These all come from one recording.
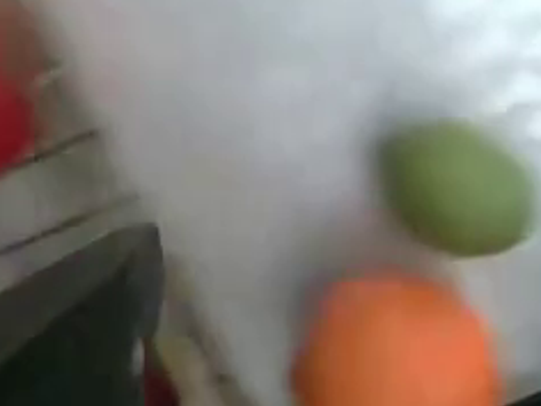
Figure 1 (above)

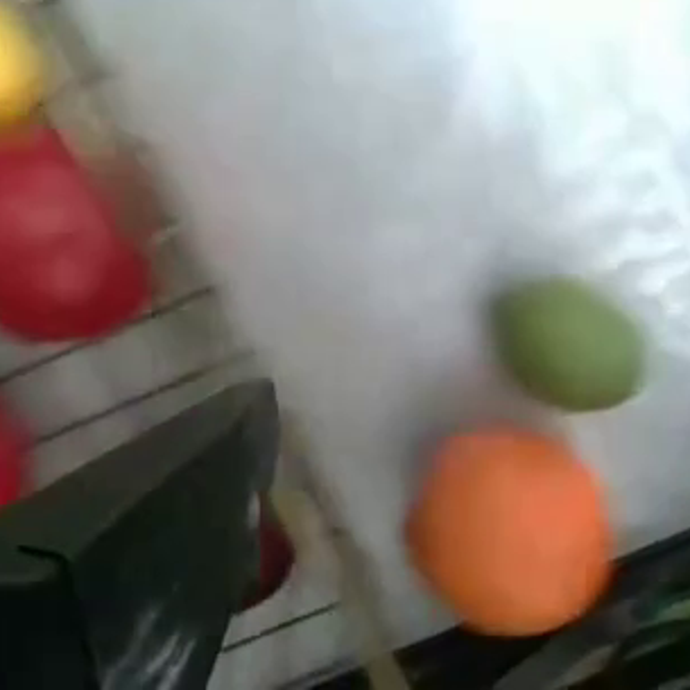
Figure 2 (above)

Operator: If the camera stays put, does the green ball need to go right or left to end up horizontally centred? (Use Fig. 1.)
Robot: left
